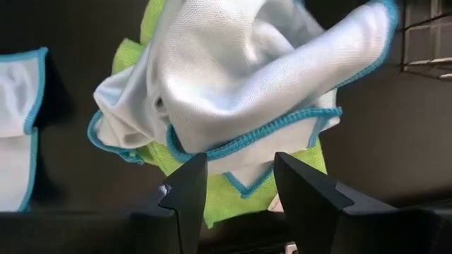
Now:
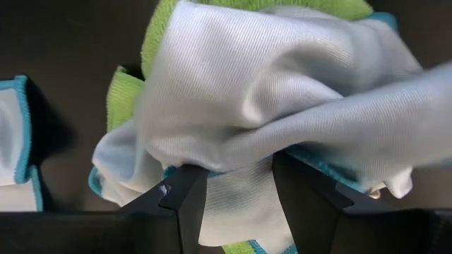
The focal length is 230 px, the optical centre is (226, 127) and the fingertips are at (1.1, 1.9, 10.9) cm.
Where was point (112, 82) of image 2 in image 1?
[120, 47]
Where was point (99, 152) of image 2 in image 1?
[99, 90]
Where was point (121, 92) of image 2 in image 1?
[123, 54]
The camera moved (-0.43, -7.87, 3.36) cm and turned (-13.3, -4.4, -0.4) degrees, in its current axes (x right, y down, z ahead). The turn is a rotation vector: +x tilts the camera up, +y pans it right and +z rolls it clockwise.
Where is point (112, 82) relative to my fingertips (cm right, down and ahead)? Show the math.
In image 1: (120, 47)
Lens distortion: small
Corrected for the turn = (120, 47) rotated by (13.3, 4.4, 0.4) degrees = (131, -16)
Shift in y = -16 − 82 = -98 px
Pixels from centre = -16 − 127 = -143 px
Depth = (focal length × move down − pixels from centre × move ahead) / shift = (230 × (-7.87) − (-143) × 3.36) / (-98) = (-1810.1 − (-480.48)) / (-98) = -1329.62 / (-98) = 13.6 cm
Right of the camera = (x − centre x) × depth / focal length = (112 − 226) × 13.6 / 230 = -6.7 cm
Down from the camera = (y − centre y) × depth / focal length = (82 − 127) × 13.6 / 230 = -2.7 cm
From the fingertips = (right, down, depth) − fingertips = (-6.7, -2.7, 13.6) − (1.1, 1.9, 10.9) = (-7.8, -4.6, 2.7) cm
Would closing now pinch that exact spot? no
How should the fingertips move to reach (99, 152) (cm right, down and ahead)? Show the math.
In image 1: (99, 90)
Lens distortion: small
Corrected for the turn = (99, 90) rotated by (13.3, 4.4, 0.4) degrees = (114, 34)
Shift in y = 34 − 152 = -118 px
Pixels from centre = 34 − 127 = -93 px
Depth = (focal length × move down − pixels from centre × move ahead) / shift = (230 × (-7.87) − (-93) × 3.36) / (-118) = (-1810.1 − (-312.48)) / (-118) = -1497.62 / (-118) = 12.7 cm
Right of the camera = (x − centre x) × depth / focal length = (99 − 226) × 12.7 / 230 = -7.0 cm
Down from the camera = (y − centre y) × depth / focal length = (152 − 127) × 12.7 / 230 = 1.4 cm
From the fingertips = (right, down, depth) − fingertips = (-7.0, 1.4, 12.7) − (1.1, 1.9, 10.9) = (-8.1, -0.5, 1.8) cm
Would closing now pinch that exact spot? no
